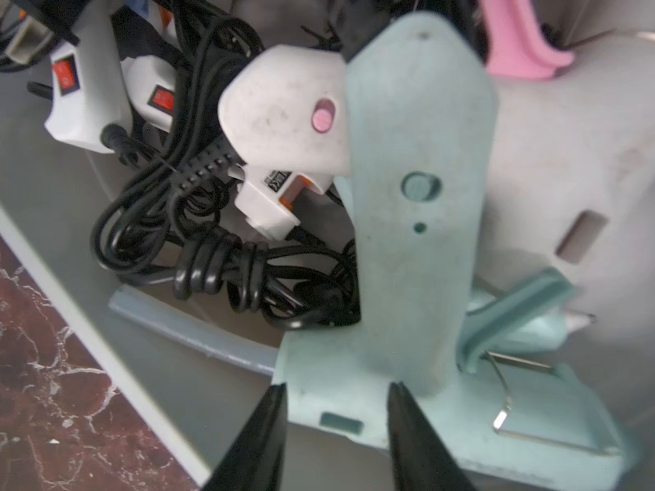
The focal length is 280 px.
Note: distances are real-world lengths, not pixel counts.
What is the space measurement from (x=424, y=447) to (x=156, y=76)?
0.167m

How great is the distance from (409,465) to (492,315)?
0.054 metres

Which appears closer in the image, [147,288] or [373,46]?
[373,46]

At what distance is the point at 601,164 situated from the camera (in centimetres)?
8.3

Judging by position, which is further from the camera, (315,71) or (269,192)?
(269,192)

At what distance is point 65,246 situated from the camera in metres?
0.122

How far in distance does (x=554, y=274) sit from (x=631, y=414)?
110 mm

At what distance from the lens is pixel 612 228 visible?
0.289 ft

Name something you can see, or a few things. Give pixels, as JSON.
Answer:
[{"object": "glue gun", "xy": [416, 212]}]

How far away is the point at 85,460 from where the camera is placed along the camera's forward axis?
0.837ft

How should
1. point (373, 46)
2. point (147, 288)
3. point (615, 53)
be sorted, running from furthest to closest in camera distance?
point (147, 288) → point (615, 53) → point (373, 46)

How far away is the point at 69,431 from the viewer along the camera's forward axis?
257 millimetres

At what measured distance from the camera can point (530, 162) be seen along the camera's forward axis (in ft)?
0.285

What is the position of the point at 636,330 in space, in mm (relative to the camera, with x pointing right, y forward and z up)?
(159, 137, -41)

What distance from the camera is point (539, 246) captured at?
0.307 ft

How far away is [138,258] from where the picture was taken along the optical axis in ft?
0.392

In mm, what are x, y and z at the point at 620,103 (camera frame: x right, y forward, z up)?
(87, 79, 39)

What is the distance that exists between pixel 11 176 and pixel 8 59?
45mm
